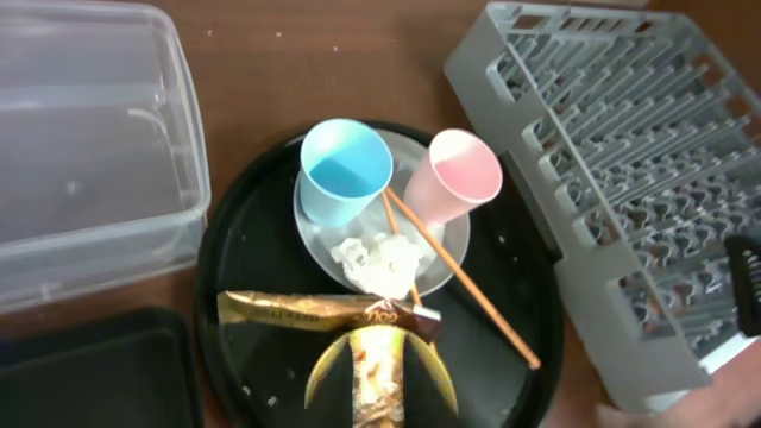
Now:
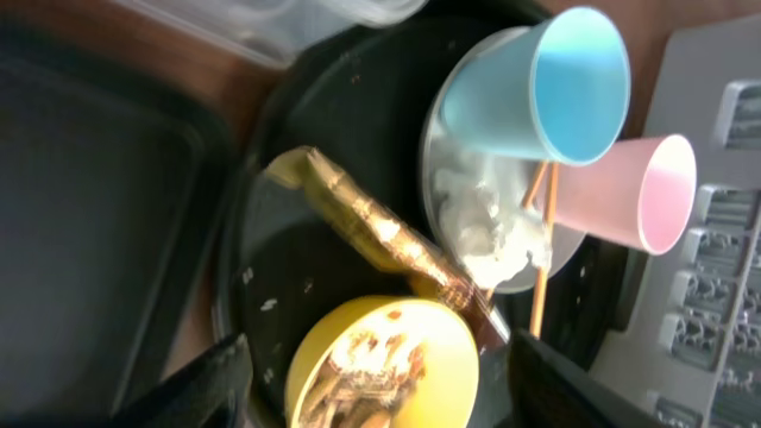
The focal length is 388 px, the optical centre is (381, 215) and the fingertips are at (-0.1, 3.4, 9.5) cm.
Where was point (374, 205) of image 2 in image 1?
[282, 298]
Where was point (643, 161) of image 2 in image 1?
[428, 162]
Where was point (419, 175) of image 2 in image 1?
[318, 261]
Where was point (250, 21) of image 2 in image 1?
[166, 252]
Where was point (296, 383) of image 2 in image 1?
out of view
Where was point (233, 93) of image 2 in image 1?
[178, 293]
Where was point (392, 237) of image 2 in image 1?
[309, 307]
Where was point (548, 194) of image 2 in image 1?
[406, 214]
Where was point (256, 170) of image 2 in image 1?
[213, 326]
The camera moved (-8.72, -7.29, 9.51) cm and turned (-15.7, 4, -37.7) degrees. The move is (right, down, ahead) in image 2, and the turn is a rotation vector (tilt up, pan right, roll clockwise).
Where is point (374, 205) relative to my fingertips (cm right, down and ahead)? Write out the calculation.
In image 1: (282, 298)
Lens distortion: small
With the camera's turn undone = (282, 298) rotated by (15.7, -4, 37.7) degrees = (257, 110)
Parallax in x = 257 - 374 = -117 px
Pixels from centre = 257 - 381 = -124 px
Depth = (focal length * move right - pixels from centre * move ahead) / parallax = (388 * (-8.72) - (-124) * 9.51) / (-117) = (-3383.36 - (-1179.24)) / (-117) = -2204.12 / (-117) = 18.8 cm
Right of the camera = (x - centre x) * depth / focal length = (374 - 381) * 18.8 / 388 = -0.3 cm
Down from the camera = (y - centre y) * depth / focal length = (205 - 215) * 18.8 / 388 = -0.5 cm
Offset = (right, down, depth) - fingertips = (-0.3, -0.5, 18.8) - (-0.1, 3.4, 9.5) = (-0.2, -3.9, 9.3) cm
Would the fingertips close on that exact spot? no
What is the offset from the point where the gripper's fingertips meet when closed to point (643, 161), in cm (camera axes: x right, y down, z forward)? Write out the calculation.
In image 1: (428, 162)
Lens distortion: small
With the camera's turn undone = (428, 162) rotated by (15.7, -4, 37.7) degrees = (464, 90)
Parallax in x = 464 - 643 = -179 px
Pixels from centre = 464 - 381 = 83 px
Depth = (focal length * move right - pixels from centre * move ahead) / parallax = (388 * (-8.72) - 83 * 9.51) / (-179) = (-3383.36 - 789.33) / (-179) = -4172.69 / (-179) = 23.3 cm
Right of the camera ~ 16.0 cm
Down from the camera ~ -3.3 cm
Offset = (right, down, depth) - fingertips = (16.0, -3.3, 23.3) - (-0.1, 3.4, 9.5) = (16.1, -6.7, 13.8) cm
Would the fingertips close on that exact spot? no
